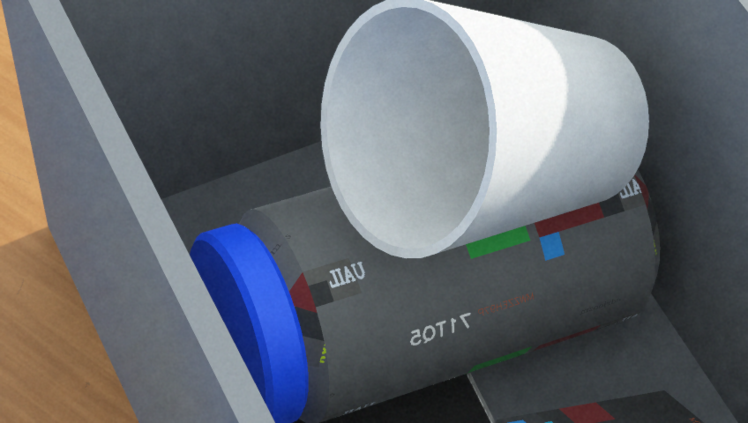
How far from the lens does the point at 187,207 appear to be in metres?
0.719

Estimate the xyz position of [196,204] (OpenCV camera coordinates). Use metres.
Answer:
(-0.068, -0.003, 0.720)

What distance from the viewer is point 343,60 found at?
1.923ft

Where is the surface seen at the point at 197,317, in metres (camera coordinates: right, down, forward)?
(-0.046, 0.028, 0.492)

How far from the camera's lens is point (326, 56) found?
0.699 metres

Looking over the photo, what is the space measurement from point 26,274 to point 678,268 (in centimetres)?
24.1

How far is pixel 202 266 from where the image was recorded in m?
0.625

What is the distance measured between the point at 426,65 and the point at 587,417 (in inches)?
5.01

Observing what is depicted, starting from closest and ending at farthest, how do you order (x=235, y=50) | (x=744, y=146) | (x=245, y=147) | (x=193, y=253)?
(x=744, y=146) < (x=193, y=253) < (x=235, y=50) < (x=245, y=147)

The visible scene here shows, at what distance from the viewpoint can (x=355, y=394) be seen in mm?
612

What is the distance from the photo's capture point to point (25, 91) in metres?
0.637

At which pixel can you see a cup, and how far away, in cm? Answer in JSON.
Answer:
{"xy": [438, 127], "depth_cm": 61.5}

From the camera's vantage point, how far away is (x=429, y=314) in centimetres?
60.9

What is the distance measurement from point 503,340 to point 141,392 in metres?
0.122

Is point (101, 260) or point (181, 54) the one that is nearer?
point (101, 260)

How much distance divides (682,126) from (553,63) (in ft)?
0.264

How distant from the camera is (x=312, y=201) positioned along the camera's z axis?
0.621 metres

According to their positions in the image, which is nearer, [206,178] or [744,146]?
[744,146]
